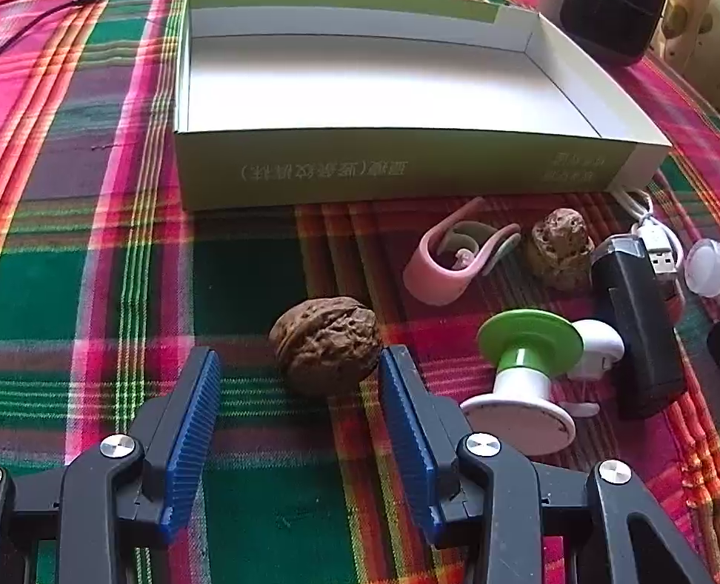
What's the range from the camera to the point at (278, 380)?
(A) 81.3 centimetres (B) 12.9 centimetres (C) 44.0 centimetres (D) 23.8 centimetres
B
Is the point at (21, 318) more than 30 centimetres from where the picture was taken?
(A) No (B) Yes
A
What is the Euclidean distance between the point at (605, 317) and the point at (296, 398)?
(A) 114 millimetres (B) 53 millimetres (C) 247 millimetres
A
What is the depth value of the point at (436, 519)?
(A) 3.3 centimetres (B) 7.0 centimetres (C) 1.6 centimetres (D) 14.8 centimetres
B
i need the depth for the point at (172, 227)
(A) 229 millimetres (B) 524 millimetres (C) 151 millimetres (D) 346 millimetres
C
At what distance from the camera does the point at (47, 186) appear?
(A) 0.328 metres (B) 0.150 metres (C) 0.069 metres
B
